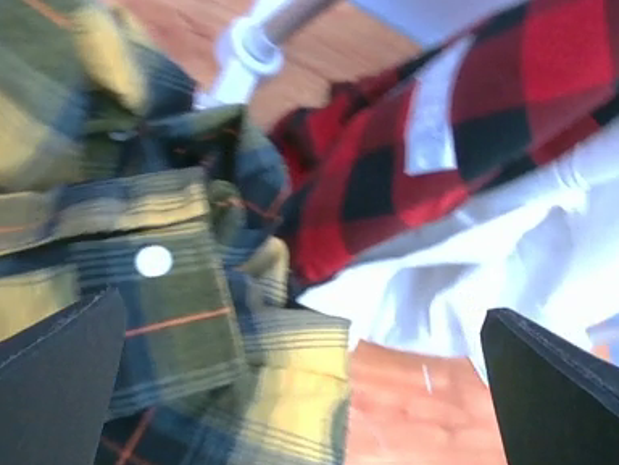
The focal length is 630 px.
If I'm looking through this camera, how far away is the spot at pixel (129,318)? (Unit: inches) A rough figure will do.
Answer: 10 inches
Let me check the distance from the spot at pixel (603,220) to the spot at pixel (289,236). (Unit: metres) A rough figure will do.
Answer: 0.19 metres
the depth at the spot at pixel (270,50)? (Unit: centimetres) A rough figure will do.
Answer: 55 centimetres
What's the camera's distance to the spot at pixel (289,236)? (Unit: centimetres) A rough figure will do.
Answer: 37 centimetres
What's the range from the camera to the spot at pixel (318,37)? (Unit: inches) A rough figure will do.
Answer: 26 inches
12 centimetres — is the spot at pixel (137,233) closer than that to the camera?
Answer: no
